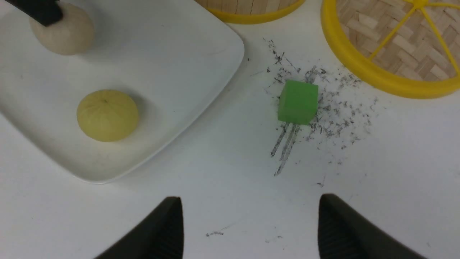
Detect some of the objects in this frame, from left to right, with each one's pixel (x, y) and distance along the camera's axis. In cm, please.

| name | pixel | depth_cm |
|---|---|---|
| white tray | [174, 58] | 38.4 |
| green cube | [298, 104] | 34.3 |
| yellow woven basket | [408, 48] | 39.5 |

